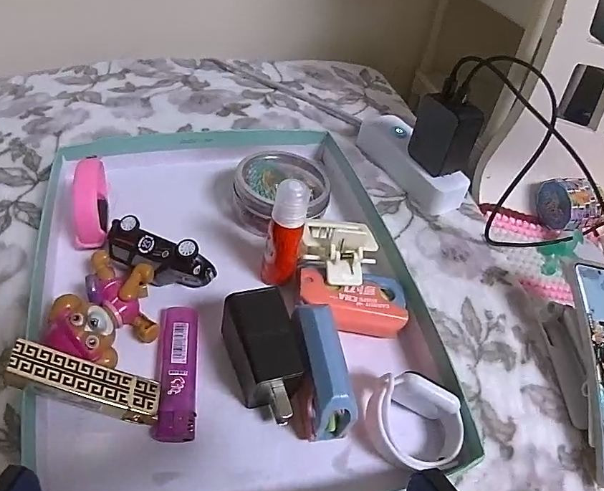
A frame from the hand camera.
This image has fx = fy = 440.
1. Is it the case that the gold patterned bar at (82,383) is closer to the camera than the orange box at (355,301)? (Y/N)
Y.
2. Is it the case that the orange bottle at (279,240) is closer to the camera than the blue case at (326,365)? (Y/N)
N.
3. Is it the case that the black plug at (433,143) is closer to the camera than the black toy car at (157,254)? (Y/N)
N.
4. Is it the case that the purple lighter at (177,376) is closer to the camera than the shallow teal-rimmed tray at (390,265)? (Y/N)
Y.
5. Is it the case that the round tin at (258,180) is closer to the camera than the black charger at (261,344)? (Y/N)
N.
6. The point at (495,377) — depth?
11.0 inches.
